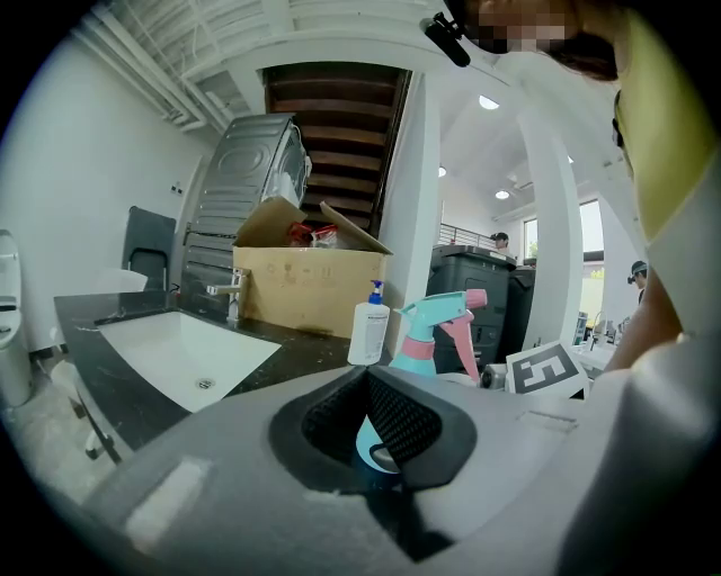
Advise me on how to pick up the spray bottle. Grip its body, avoiding the trigger.
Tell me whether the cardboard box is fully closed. No, its top flaps are open.
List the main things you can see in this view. There is a sink with a faucet, an open cardboard box, a white pump bottle, a teal and pink spray bottle, a black-and-white marker, a staircase and some people.
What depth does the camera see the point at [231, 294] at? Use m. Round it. Approximately 0.45 m.
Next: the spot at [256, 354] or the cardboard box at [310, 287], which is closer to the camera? It's the spot at [256, 354].
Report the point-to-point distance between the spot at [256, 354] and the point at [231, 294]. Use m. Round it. approx 0.25 m
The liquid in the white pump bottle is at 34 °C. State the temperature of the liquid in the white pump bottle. 34 °C
